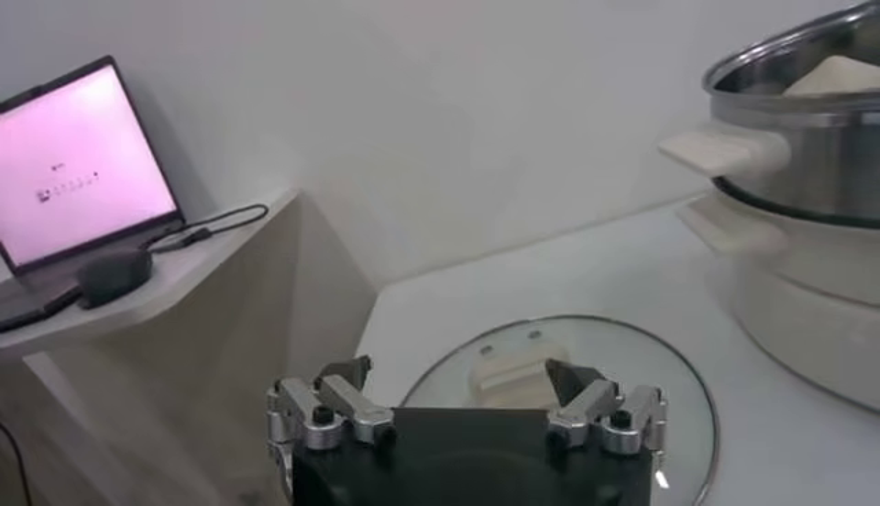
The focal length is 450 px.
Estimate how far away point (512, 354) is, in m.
0.388
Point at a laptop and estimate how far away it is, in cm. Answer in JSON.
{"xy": [87, 195], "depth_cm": 66.5}
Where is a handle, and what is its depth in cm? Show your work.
Position in the image: (719, 150)
Endpoints: (659, 149), (789, 149)
Span in the image = 789 - 659 = 130 px
True span ≈ 8.0 cm
Depth = focal length · true span / span in the image = 450 · 8.0 / 130 = 27.7 cm
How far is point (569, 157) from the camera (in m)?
0.638
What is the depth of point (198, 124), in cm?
65.7
